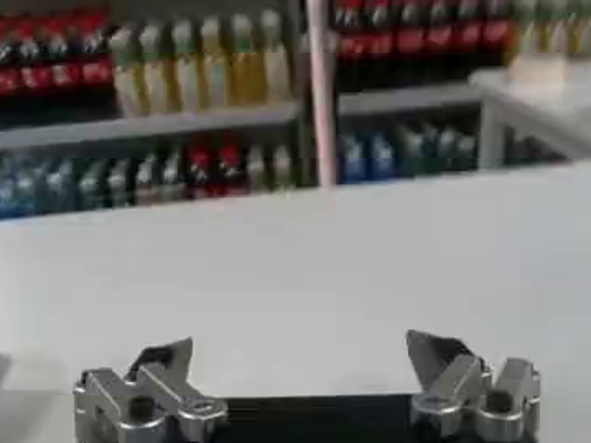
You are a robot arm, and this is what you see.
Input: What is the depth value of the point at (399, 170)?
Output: 56.3 in
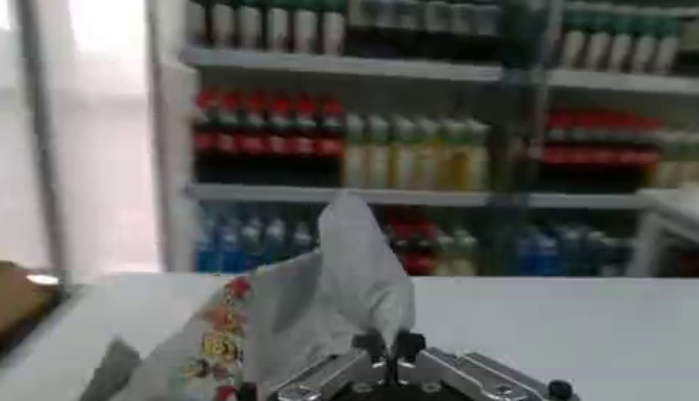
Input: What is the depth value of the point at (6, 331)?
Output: 68.2 in
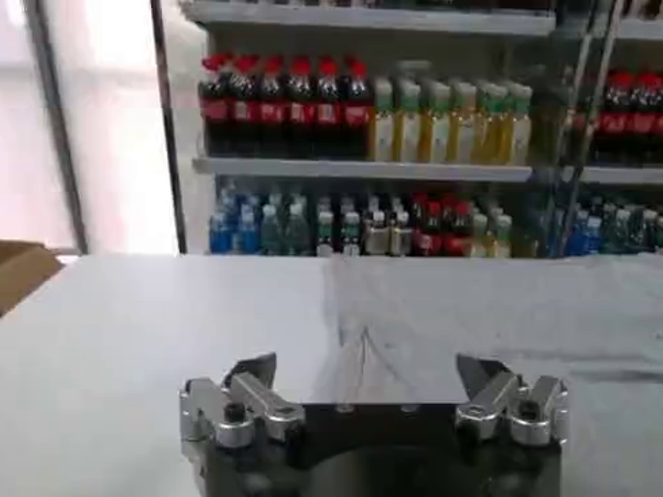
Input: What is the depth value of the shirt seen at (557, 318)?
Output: 14.3 in
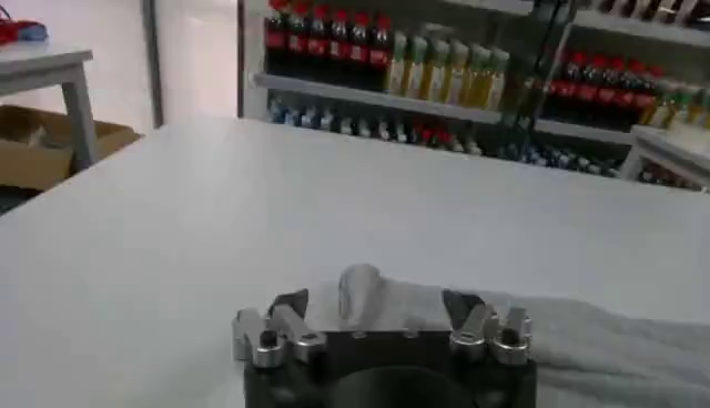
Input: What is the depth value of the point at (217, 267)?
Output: 11.2 in
